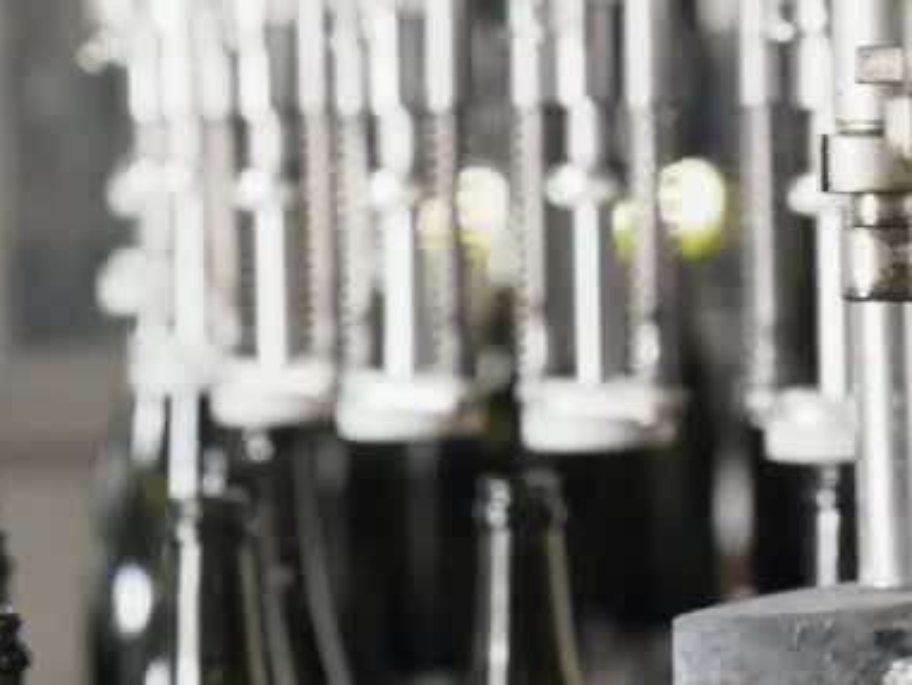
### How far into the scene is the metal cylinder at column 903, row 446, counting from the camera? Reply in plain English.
Roughly 137 centimeters.

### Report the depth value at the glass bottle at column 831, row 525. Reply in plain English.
I'd estimate 189 centimeters.

